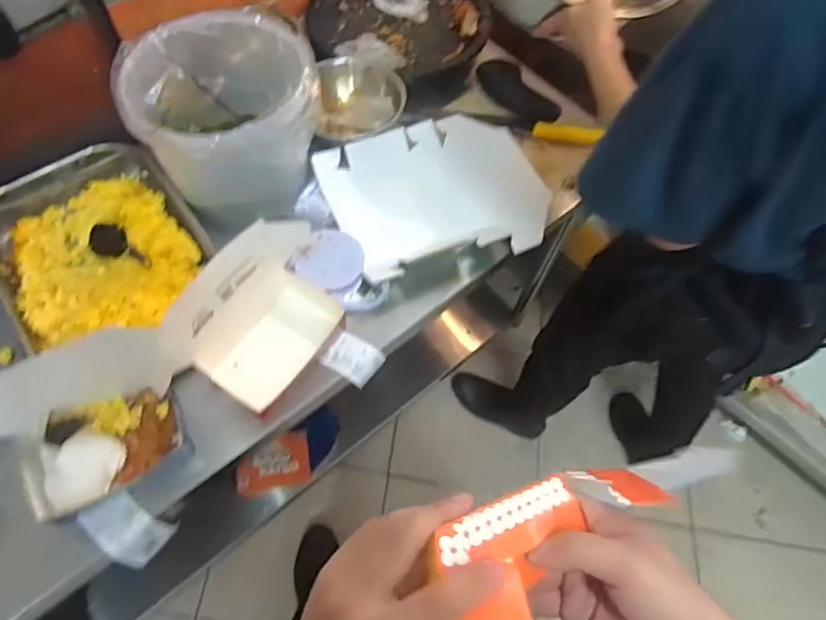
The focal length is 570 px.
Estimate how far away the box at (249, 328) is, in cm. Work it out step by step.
Edge pixels: (307, 223), (177, 370)
Real size ≈ 26.2 cm
Size in pixels = √((307 − 177)² + (370 − 223)²) = 196 px
Depth = focal length × real size / size in pixels = 570 × 26.2 / 196 = 76.2 cm
